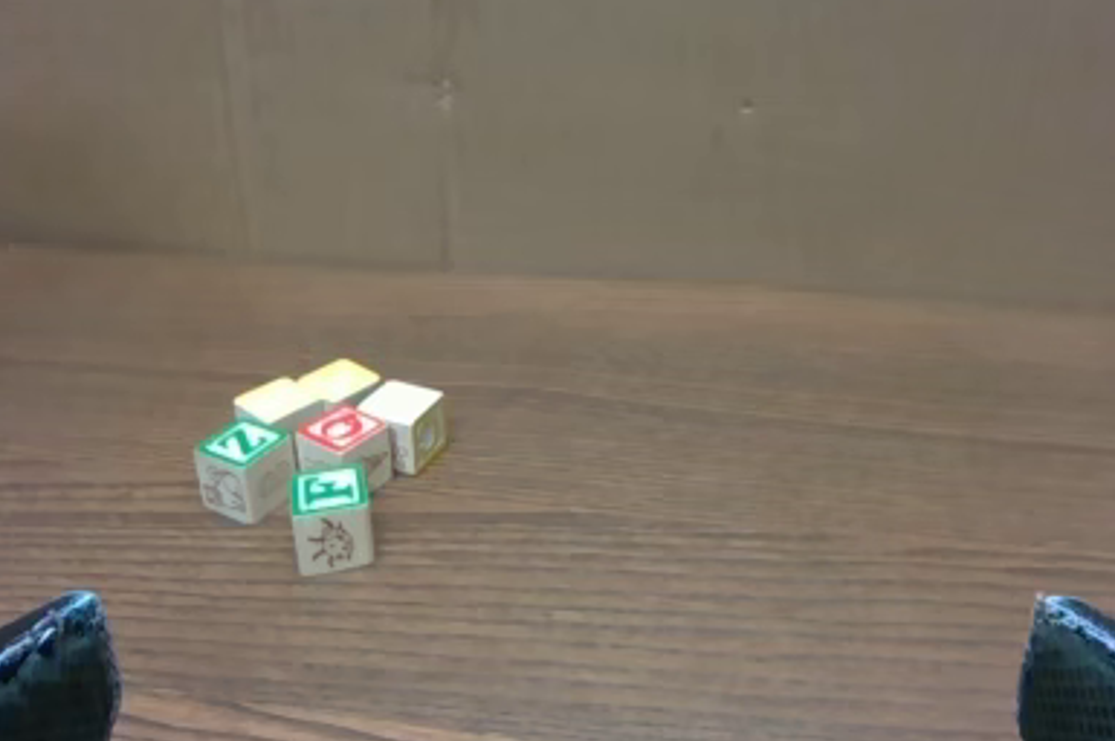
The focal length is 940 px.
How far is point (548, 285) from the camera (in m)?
0.63
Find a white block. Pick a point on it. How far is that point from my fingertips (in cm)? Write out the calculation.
Where the fingertips would meet: pixel (560, 647), depth ≈ 9.5 cm
White block: pixel (244, 455), depth ≈ 39.5 cm
Ahead = object depth - fingertip depth = 39.5 - 9.5 = 30.0 cm
Right of the fingertips ≈ -13.4 cm
Down from the fingertips ≈ 3.0 cm
Straight-line distance = √(ahead² + right² + down²) = √(30.0² + (-13.4)² + 3.0²) = 33.0 cm
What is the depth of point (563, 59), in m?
0.58
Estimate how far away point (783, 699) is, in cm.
31.7
